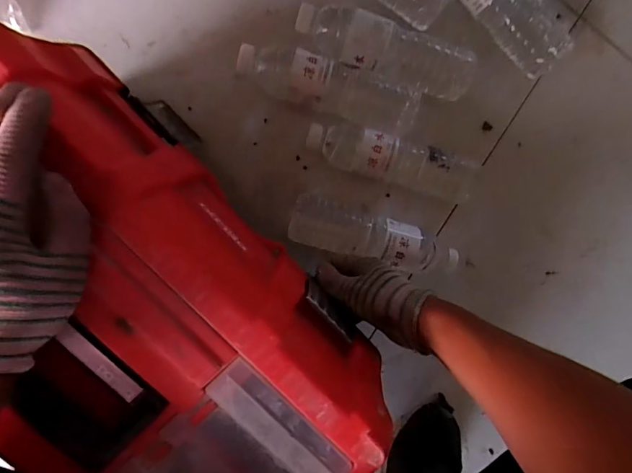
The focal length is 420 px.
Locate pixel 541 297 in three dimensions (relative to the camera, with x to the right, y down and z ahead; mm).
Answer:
(328, 89, 604)

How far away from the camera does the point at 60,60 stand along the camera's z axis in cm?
31.9

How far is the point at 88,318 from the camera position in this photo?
0.29 metres

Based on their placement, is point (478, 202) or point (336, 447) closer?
point (336, 447)

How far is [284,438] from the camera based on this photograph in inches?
12.48

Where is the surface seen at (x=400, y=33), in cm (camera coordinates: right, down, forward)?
(9.8, -23.4, 48.0)

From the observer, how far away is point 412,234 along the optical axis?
513 mm

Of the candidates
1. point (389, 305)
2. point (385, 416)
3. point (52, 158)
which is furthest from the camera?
point (389, 305)

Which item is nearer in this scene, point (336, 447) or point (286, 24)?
point (336, 447)

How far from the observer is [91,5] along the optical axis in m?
0.49

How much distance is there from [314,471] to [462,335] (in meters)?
0.16

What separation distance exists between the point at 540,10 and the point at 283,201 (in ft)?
1.29

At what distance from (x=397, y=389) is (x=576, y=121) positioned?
17.49 inches

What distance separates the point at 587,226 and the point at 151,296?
0.58 metres

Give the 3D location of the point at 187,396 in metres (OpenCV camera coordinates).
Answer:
(-0.095, 0.118, 0.306)

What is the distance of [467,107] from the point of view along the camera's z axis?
0.55 m

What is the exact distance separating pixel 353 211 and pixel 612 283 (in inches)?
15.62

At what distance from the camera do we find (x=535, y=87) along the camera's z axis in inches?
21.78

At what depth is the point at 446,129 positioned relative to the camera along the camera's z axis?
55.5cm

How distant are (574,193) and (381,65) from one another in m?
0.33

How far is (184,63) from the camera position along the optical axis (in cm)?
50.6

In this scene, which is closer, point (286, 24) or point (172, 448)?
point (172, 448)

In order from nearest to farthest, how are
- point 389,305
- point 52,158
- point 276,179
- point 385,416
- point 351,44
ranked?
point 52,158 < point 385,416 < point 389,305 < point 351,44 < point 276,179
